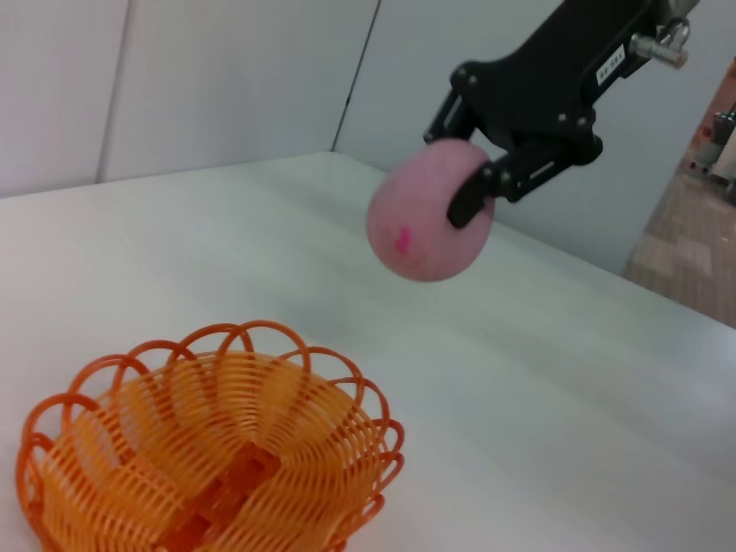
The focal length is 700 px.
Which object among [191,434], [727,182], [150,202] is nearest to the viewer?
[191,434]

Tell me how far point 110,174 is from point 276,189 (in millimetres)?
170

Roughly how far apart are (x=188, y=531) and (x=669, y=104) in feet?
2.30

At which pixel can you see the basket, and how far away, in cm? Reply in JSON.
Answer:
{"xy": [207, 450], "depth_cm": 29.5}

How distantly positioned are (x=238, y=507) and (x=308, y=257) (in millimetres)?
296

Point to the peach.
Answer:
(428, 227)

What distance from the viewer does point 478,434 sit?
0.40 meters

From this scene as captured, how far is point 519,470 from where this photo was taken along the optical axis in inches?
14.93

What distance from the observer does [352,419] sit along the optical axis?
32.6cm

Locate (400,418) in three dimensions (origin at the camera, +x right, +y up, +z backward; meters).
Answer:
(0.022, -0.077, -0.388)

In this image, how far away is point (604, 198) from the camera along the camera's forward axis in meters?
0.81

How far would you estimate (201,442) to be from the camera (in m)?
0.30

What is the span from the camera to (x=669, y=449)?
457 mm

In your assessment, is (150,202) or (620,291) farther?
(620,291)

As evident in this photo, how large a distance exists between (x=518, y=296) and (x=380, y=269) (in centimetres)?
13.6

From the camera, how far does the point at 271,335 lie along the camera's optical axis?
42.2 centimetres

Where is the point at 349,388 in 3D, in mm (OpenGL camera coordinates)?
(-6, -61, -393)

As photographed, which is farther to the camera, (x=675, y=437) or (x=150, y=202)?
(x=150, y=202)

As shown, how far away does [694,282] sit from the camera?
9.484ft
